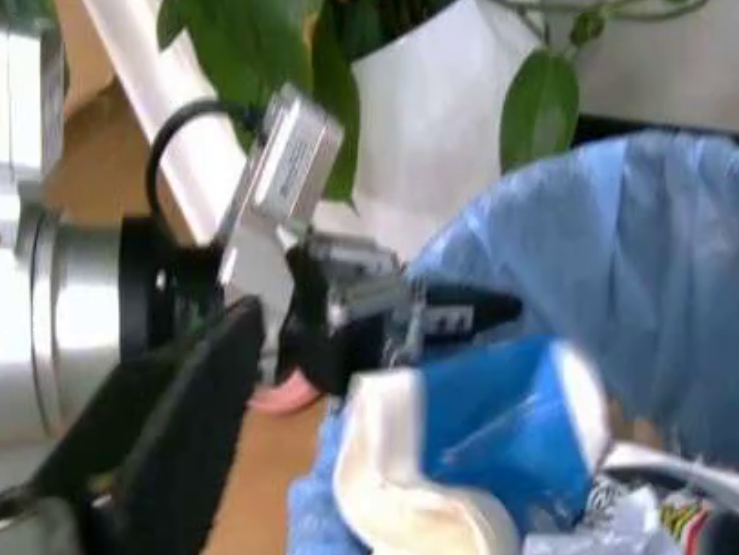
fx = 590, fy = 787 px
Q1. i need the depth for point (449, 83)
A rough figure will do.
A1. 24 in

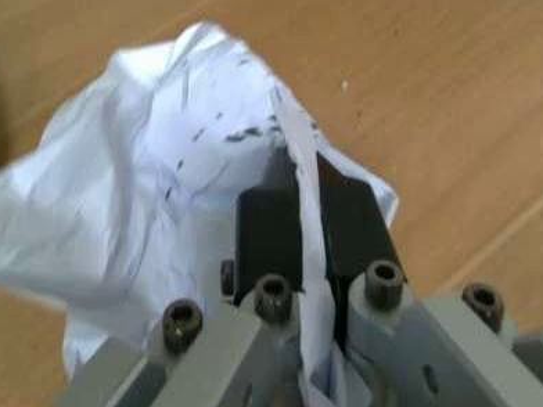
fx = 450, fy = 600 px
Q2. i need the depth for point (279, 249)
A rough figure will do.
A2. 4 in

